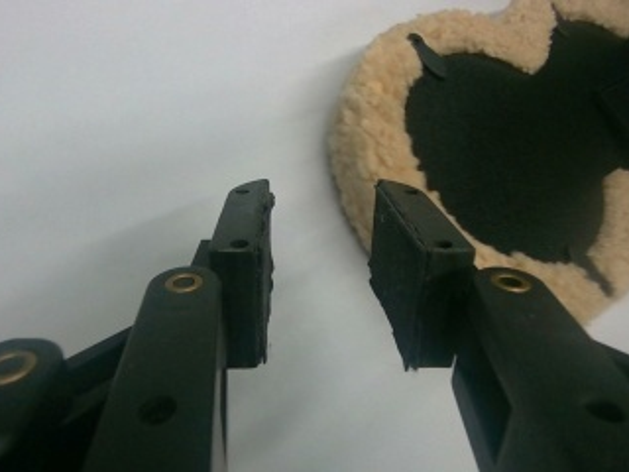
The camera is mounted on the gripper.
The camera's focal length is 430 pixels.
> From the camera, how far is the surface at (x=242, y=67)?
16.5 cm
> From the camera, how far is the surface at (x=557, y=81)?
19.2 cm
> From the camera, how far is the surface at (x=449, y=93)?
16.6 cm
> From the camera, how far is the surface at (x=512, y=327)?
6.6 cm
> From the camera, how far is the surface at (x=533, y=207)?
16.0 cm
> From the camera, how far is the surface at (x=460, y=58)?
17.5 cm
